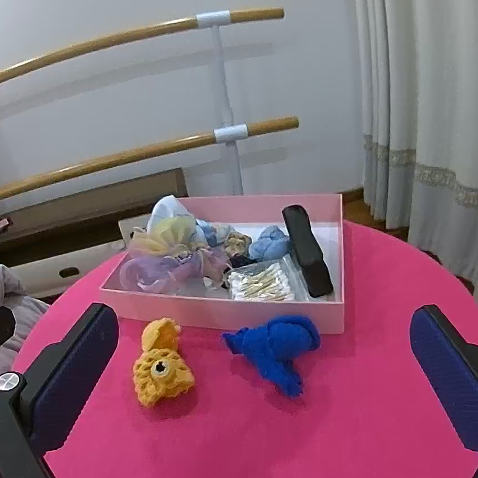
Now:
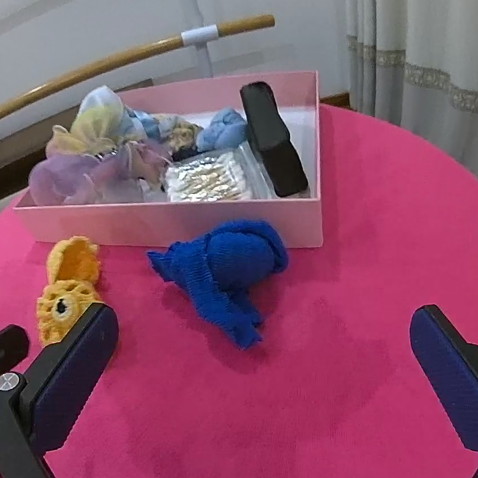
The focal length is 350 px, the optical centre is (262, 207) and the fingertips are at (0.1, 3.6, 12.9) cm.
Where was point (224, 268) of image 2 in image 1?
[280, 347]
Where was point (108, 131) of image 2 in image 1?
[184, 239]
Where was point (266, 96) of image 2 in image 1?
[303, 218]
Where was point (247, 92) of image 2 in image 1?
[288, 213]
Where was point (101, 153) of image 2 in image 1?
[180, 257]
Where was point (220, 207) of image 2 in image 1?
[274, 305]
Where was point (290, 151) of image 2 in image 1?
[322, 265]
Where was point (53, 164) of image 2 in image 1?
[142, 262]
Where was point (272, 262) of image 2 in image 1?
[310, 343]
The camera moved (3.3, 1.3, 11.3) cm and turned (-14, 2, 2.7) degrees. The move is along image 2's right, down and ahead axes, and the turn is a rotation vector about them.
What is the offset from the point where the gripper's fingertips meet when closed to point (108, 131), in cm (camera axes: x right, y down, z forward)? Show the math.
Match in image 1: (184, 239)
Lens distortion: too large to triangulate
Depth by eye: about 30.2 cm
Right of the camera: about -14.5 cm
Down from the camera: about -7.1 cm
From the fingertips = (right, down, depth) - fingertips = (-14.5, -7.1, 30.2) - (0.1, 3.6, 12.9) = (-14.6, -10.7, 17.3) cm
Between the fingers? no
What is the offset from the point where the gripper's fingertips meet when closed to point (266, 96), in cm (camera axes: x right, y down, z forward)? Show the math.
Match in image 1: (303, 218)
Lens distortion: too large to triangulate
Depth by eye: about 33.0 cm
Right of the camera: about 0.4 cm
Down from the camera: about -10.8 cm
From the fingertips = (right, down, depth) - fingertips = (0.4, -10.8, 33.0) - (0.1, 3.6, 12.9) = (0.3, -14.4, 20.1) cm
Between the fingers? no
